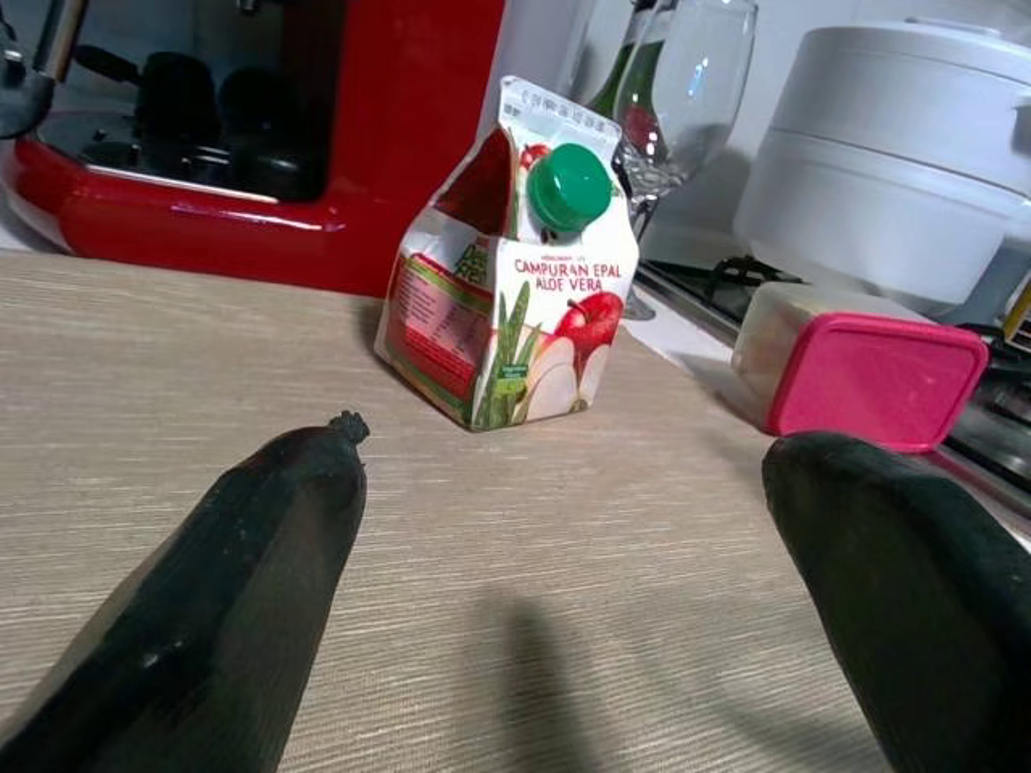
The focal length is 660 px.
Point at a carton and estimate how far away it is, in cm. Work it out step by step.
Pixel: (516, 306)
Edges: (460, 423), (575, 103)
Apparent size = √((575 − 460)² + (423 − 103)²) = 340 px
True size ≈ 12.2 cm
Depth = focal length × true size / apparent size = 660 × 12.2 / 340 = 23.7 cm
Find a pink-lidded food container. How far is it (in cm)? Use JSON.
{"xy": [864, 374], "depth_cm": 28.8}
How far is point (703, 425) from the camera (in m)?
0.293
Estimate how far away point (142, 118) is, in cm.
40.1
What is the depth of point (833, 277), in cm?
46.4
